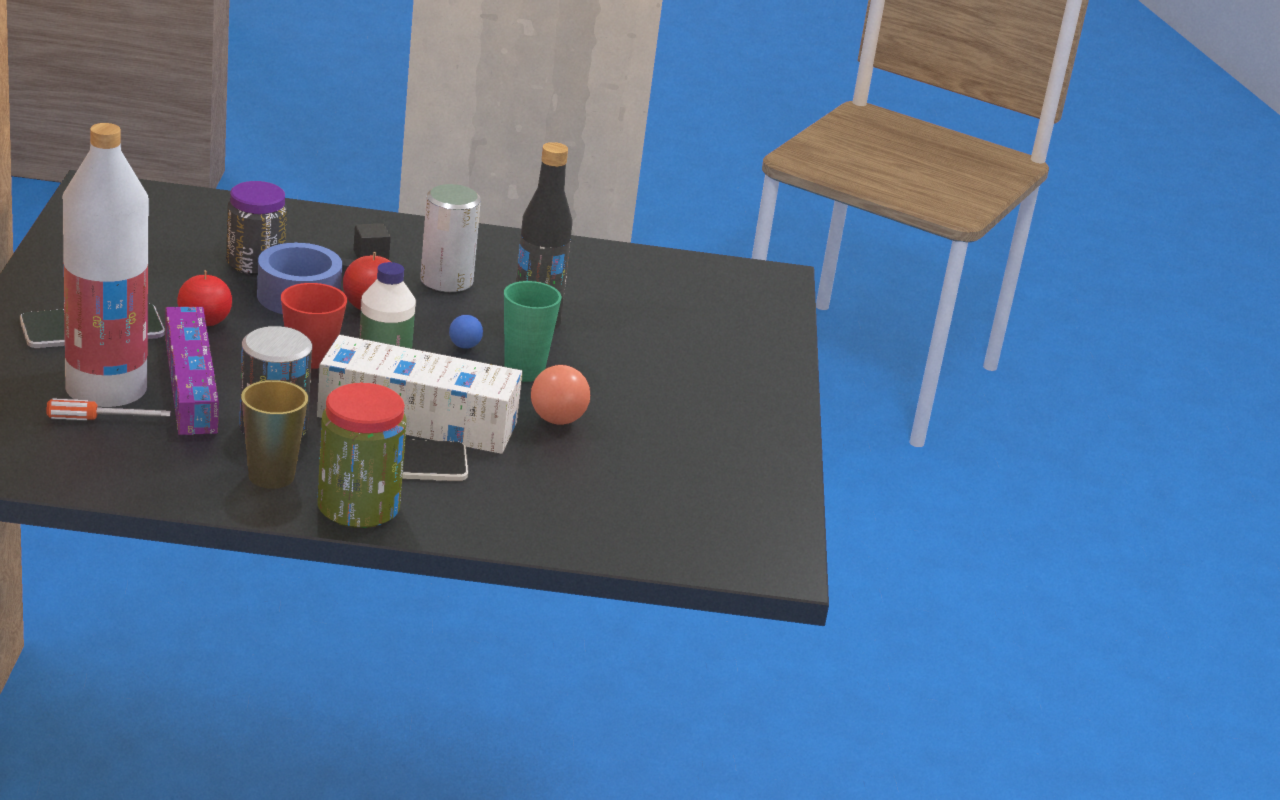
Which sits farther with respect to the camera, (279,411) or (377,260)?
(377,260)

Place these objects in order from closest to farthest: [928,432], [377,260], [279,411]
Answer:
[279,411] → [377,260] → [928,432]

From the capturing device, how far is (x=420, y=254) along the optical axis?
2.796 meters

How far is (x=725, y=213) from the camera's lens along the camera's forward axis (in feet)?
16.121

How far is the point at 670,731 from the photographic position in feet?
10.855

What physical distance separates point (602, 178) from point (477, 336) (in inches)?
73.76

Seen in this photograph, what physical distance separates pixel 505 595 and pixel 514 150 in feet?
3.838

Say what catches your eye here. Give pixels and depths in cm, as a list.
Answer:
- cup (529, 326): 250.5 cm

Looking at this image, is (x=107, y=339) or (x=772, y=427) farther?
(x=772, y=427)

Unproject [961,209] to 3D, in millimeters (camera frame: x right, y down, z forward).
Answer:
(582, -345, 3964)

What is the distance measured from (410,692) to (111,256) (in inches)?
46.90

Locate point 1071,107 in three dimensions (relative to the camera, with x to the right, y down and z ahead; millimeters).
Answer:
(1129, -765, 5729)

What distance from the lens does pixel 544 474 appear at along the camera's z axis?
7.817ft

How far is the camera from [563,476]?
2384 mm

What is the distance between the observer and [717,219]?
4882 millimetres

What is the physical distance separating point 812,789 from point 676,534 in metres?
1.039

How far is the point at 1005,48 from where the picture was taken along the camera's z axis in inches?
163.23

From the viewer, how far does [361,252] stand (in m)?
2.746
